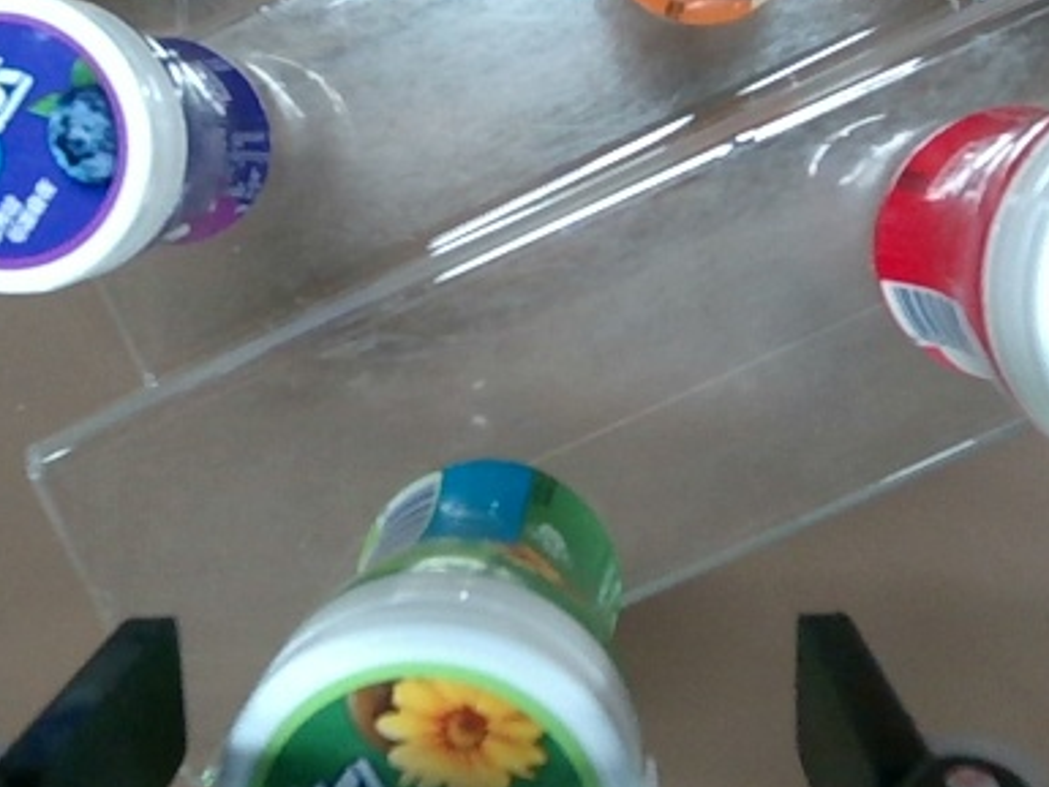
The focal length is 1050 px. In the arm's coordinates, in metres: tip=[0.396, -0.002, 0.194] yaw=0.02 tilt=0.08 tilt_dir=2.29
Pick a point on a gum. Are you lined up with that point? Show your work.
Gum: pixel (440, 769)
Spot straight below the gripper: (499, 626)
Offset right in the image ≈ -0.004 m
Offset up in the image ≈ -0.006 m
Image right, in the arm's axes = (cos(yaw), sin(yaw)) = (cos(0.02), sin(0.02)) = (1.000, 0.020)
Image up, in the arm's axes = (-sin(yaw), cos(yaw)) = (-0.020, 1.000)
Move = offset right · image right + offset up · image up = -0.004 · (1.000, 0.020) + (-0.006) · (-0.020, 1.000) = (-0.004, -0.006) m
New position = tip + move = (0.396, -0.002) + (-0.004, -0.006) = (0.392, -0.008) m
Distance to move = √((-0.004)² + (-0.006)²) = 0.007 m
Lined up (within 0.02 m)? 0.007 < 0.02, so yes
